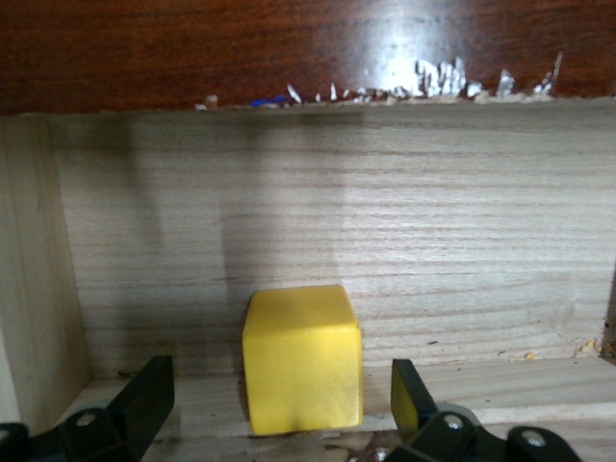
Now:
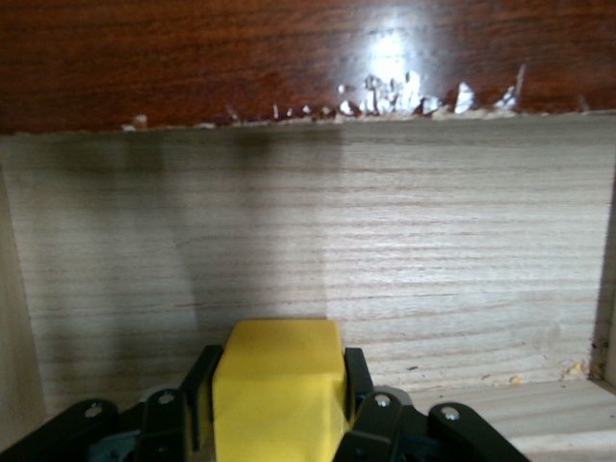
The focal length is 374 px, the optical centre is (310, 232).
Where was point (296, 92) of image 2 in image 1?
[353, 76]
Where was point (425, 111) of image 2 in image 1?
[469, 94]
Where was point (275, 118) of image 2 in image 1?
[333, 100]
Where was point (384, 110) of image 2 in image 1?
[432, 93]
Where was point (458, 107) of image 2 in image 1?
[499, 91]
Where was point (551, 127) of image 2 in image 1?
[574, 113]
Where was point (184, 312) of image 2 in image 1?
[219, 285]
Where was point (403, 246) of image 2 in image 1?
[427, 227]
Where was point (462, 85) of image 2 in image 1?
[504, 71]
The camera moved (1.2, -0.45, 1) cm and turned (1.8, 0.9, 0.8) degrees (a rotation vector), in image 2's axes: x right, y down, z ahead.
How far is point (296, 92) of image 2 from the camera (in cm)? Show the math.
Match in image 1: (353, 76)
Lens distortion: small
Corrected for the turn = (353, 76) rotated by (-1.8, -0.9, -0.8) degrees = (344, 89)
Parallax in x = 344 − 296 = 48 px
Pixels from centre = 344 − 310 = 34 px
Depth = (focal length × move right − pixels from centre × move ahead) / parallax = (374 × 1.2 − 34 × 1) / 48 = (448.8 − 34) / 48 = 414.8 / 48 = 8.6 cm
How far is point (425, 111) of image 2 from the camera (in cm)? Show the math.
Match in image 1: (469, 94)
Lens distortion: small
Corrected for the turn = (469, 94) rotated by (-1.8, -0.9, -0.8) degrees = (459, 106)
Parallax in x = 459 − 425 = 34 px
Pixels from centre = 459 − 310 = 149 px
Depth = (focal length × move right − pixels from centre × move ahead) / parallax = (374 × 1.2 − 149 × 1) / 34 = (448.8 − 149) / 34 = 299.8 / 34 = 8.8 cm
